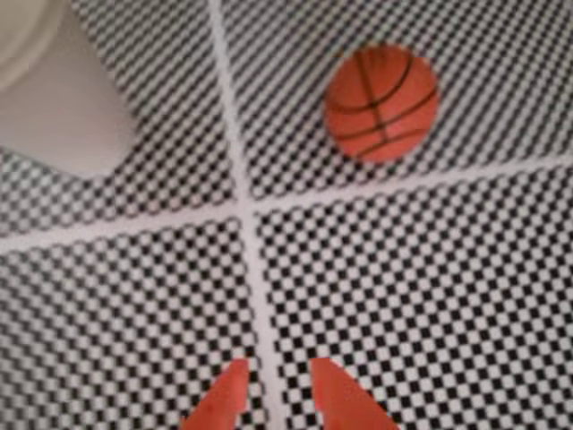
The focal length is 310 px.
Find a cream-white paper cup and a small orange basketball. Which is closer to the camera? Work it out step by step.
Cream-white paper cup: at (54, 99), depth ≈ 12.3 cm
Small orange basketball: at (382, 102), depth ≈ 14.3 cm
Comparison: 12.3 < 14.3
Closer: cream-white paper cup
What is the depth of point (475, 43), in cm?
20.5
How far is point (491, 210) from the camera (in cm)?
18.6
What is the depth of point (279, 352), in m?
0.17
